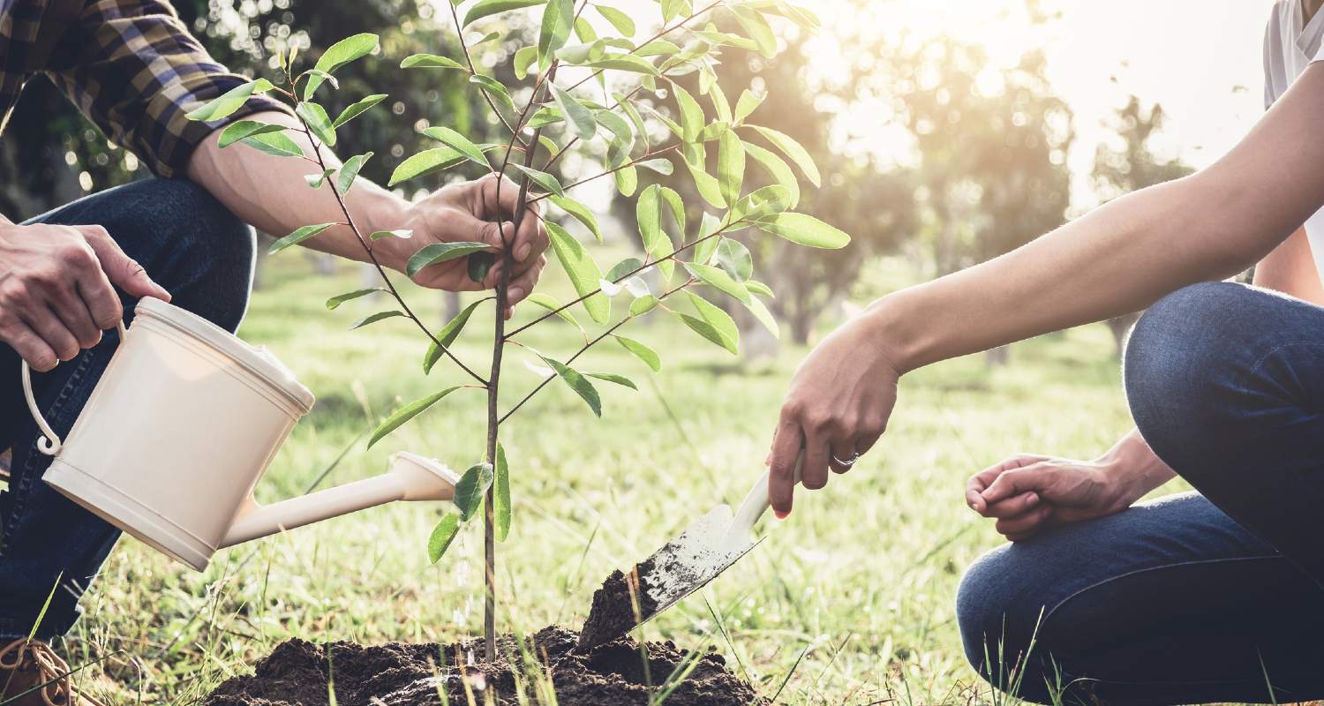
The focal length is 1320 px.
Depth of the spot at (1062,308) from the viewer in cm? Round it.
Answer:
95cm
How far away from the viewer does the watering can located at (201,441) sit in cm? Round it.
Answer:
95cm
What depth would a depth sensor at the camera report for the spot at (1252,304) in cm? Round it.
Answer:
96cm
